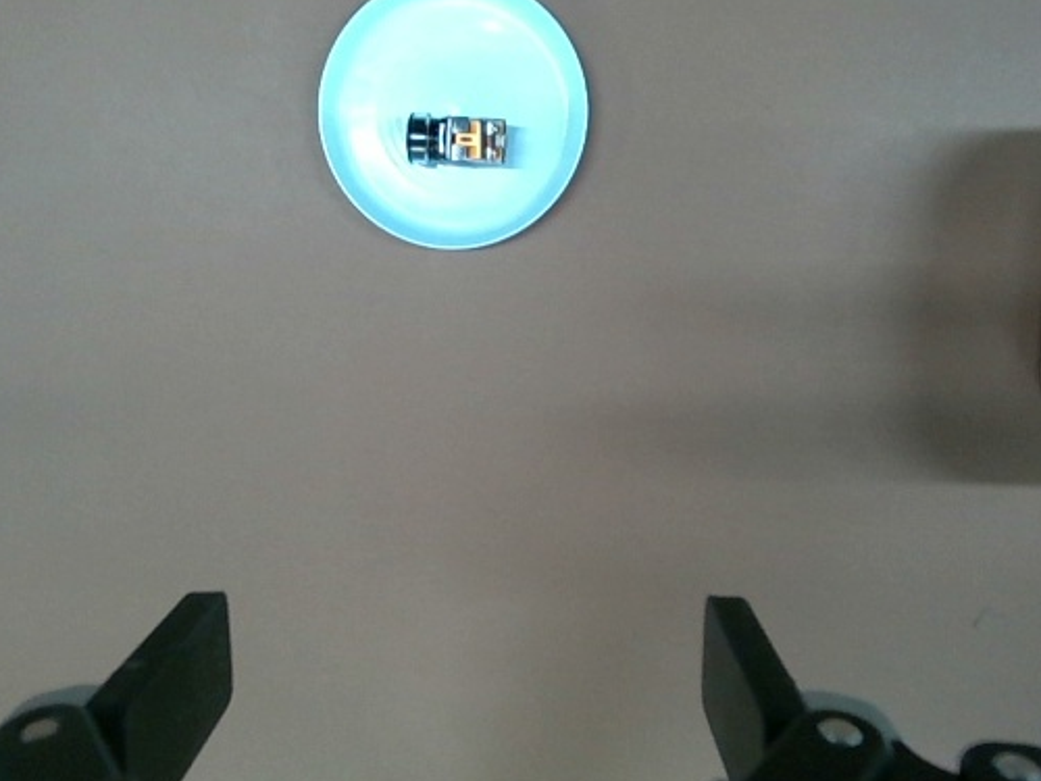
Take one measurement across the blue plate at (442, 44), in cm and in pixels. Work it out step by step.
Real size: about 18.3 cm
Edges: (319, 111), (586, 111)
Apparent size = 586 - 319 = 267 px
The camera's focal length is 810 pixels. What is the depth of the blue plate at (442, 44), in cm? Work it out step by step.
Distance = focal length * real size / apparent size = 810 * 18.3 / 267 = 55.5 cm
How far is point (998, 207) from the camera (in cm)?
56.6
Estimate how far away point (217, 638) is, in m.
0.147
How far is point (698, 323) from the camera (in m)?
0.585
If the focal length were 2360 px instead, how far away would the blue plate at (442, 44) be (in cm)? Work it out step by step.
Distance = focal length * real size / apparent size = 2360 * 18.3 / 267 = 161.8 cm
